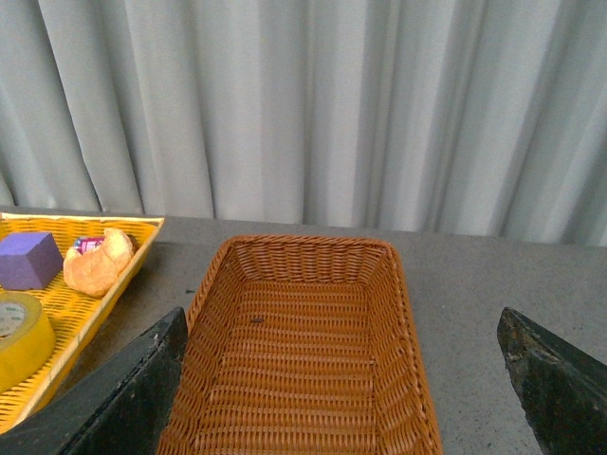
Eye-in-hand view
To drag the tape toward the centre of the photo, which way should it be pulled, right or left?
Right.
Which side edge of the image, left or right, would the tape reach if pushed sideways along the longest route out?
Right.
